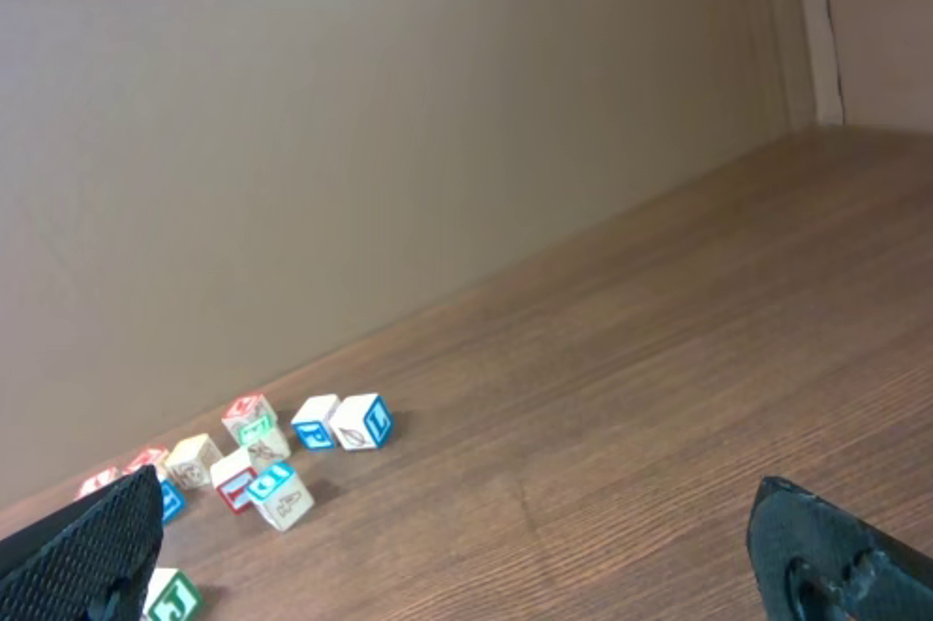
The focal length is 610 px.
Side offset from my fingertips to the pale wooden cube at pixel (363, 423)? [m] Roughly is fine. Answer in JSON. Use signs: + is right.
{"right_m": -0.07}

Robot, how far forward along the gripper's pointing direction is the pale wooden cube at pixel (363, 423) from your fingertips? [m] Roughly is fine. Answer in JSON.
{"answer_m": 0.29}

